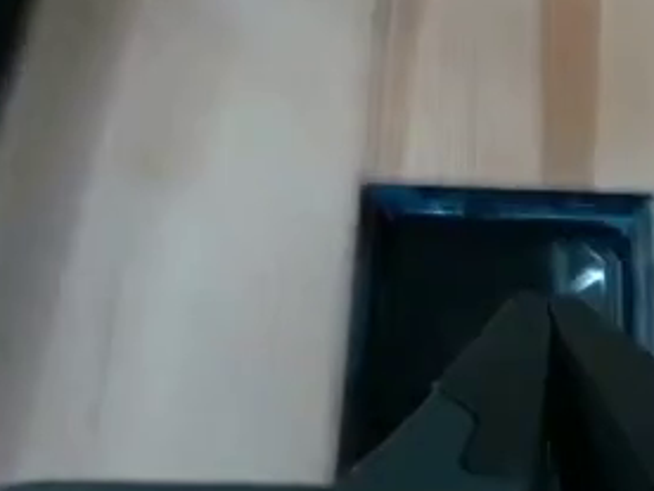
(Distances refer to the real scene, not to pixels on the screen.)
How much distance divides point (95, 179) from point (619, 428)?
0.434 feet

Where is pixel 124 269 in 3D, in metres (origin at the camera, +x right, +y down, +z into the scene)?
(-0.039, 0.004, 0.166)

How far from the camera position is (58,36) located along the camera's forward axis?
0.18 meters

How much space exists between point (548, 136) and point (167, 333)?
8.7 centimetres

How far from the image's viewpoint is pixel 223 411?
0.507 feet

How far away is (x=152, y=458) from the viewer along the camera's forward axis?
6.08 inches

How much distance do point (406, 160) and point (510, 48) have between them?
35mm

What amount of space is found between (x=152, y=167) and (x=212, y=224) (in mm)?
19

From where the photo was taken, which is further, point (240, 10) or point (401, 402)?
point (240, 10)

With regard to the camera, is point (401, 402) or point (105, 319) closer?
point (401, 402)

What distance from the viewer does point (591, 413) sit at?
75 mm

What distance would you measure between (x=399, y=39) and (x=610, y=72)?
0.05 m

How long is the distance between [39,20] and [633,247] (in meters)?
0.14

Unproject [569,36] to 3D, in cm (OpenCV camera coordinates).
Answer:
(5.4, -4.7, 16.2)

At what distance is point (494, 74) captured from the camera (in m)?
0.16

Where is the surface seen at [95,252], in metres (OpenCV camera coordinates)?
(-0.045, 0.001, 0.168)

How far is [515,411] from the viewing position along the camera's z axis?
6.8 centimetres

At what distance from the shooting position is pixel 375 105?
0.17 meters

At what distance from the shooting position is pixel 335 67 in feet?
0.56

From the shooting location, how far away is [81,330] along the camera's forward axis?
0.538 ft

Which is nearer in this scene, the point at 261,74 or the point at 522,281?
the point at 522,281
